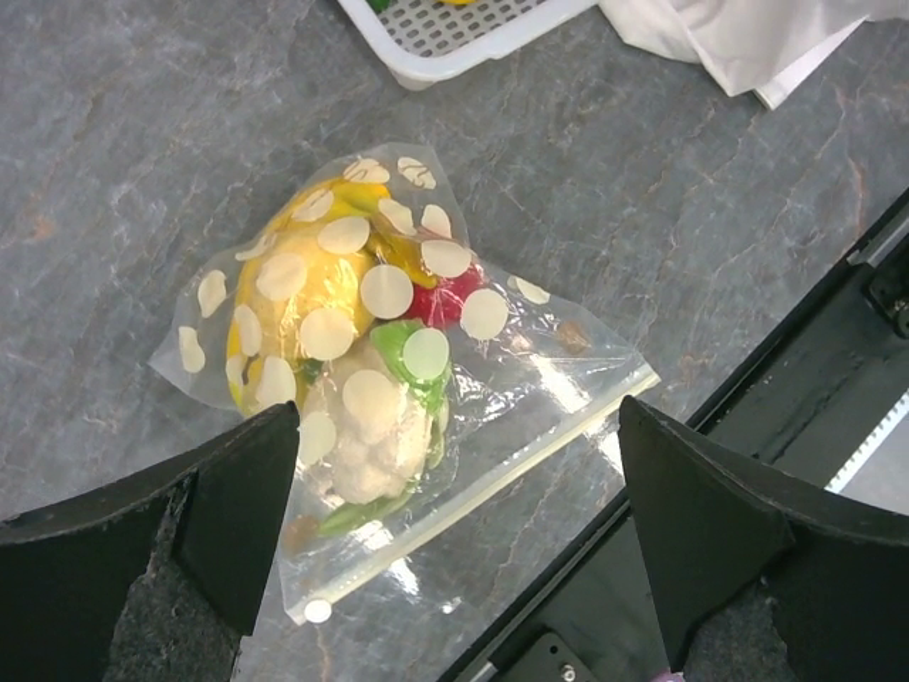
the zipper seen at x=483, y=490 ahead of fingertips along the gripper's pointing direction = 6.3 cm
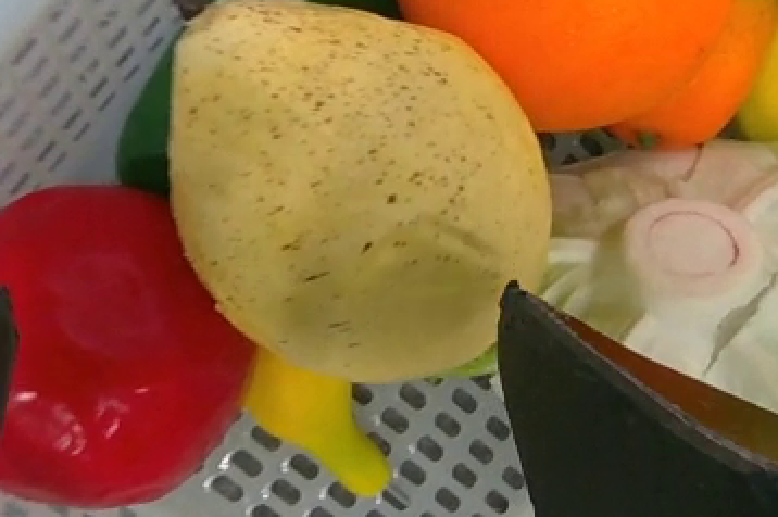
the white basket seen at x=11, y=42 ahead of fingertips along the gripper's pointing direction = 3.6 cm
